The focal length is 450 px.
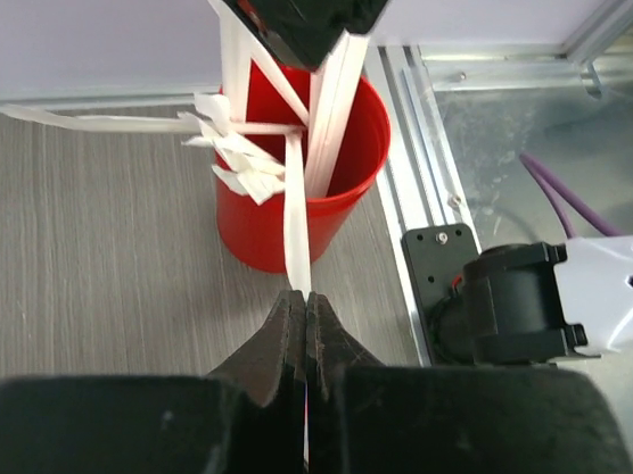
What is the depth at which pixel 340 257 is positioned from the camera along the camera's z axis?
0.402m

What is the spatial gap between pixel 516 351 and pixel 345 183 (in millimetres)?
161

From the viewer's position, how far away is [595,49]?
0.522 metres

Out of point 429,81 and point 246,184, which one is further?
point 429,81

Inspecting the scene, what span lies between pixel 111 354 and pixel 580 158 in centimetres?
50.6

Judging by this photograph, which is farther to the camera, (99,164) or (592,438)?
(99,164)

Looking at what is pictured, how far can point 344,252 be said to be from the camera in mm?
403

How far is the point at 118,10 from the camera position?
38.3 centimetres

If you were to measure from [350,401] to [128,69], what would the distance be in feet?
1.617

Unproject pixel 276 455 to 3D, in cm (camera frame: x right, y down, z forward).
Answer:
(-0.5, 2.6, 5.3)

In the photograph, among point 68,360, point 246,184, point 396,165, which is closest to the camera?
point 246,184

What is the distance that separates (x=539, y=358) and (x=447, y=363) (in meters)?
0.130

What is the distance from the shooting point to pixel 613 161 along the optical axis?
1.643ft

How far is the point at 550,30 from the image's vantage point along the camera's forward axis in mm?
515

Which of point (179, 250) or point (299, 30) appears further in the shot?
point (179, 250)

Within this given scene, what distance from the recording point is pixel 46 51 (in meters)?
0.410

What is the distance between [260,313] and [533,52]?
445 millimetres

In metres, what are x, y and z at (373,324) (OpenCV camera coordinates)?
(0.050, 0.076, 0.386)

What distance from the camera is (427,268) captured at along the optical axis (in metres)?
0.405

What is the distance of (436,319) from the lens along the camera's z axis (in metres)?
0.384

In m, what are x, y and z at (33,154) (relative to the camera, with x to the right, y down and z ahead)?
(-0.242, -0.071, 0.379)

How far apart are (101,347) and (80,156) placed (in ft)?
0.549

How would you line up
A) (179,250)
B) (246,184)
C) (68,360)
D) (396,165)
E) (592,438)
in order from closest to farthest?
(592,438), (246,184), (68,360), (179,250), (396,165)
